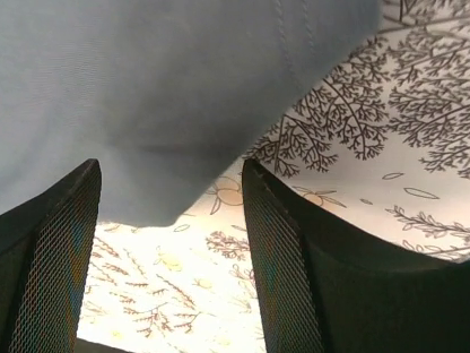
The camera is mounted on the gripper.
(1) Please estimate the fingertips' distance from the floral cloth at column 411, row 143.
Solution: 2.9 inches
